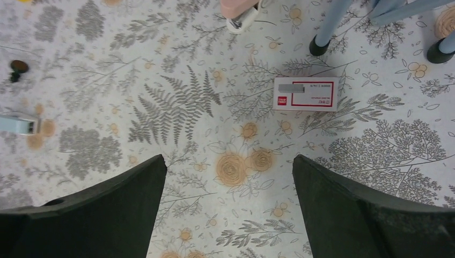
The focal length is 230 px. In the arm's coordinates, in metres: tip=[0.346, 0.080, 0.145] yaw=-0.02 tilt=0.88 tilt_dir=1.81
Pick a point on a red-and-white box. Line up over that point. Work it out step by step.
Red-and-white box: at (302, 93)
Going straight down, the gripper lands at: (265, 142)
Error right in the picture ≈ 0.044 m
Error up in the picture ≈ 0.056 m
Picture right, in the arm's axes = (cos(yaw), sin(yaw)) = (cos(-0.02), sin(-0.02)) = (1.000, -0.020)
Picture up, in the arm's axes = (-sin(yaw), cos(yaw)) = (0.020, 1.000)
Move = error right × picture right + error up × picture up = 0.044 × (1.000, -0.020) + 0.056 × (0.020, 1.000) = (0.045, 0.055) m
Goal = tip + move = (0.346, 0.080) + (0.045, 0.055) = (0.391, 0.135) m
Length of the move = √(0.045² + 0.055²) = 0.071 m
Lined up already (within 0.02 m)? 0.071 ≥ 0.02, so no
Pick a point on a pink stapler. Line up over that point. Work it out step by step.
Pink stapler: at (241, 11)
Going straight down, the gripper lands at: (265, 142)
Error right in the picture ≈ -0.019 m
Error up in the picture ≈ 0.146 m
Picture right, in the arm's axes = (cos(yaw), sin(yaw)) = (cos(-0.02), sin(-0.02)) = (1.000, -0.020)
Picture up, in the arm's axes = (-sin(yaw), cos(yaw)) = (0.020, 1.000)
Move = error right × picture right + error up × picture up = -0.019 × (1.000, -0.020) + 0.146 × (0.020, 1.000) = (-0.016, 0.146) m
Goal = tip + move = (0.346, 0.080) + (-0.016, 0.146) = (0.330, 0.226) m
Length of the move = √((-0.016)² + 0.146²) = 0.147 m
Lined up already (within 0.02 m)? 0.147 ≥ 0.02, so no
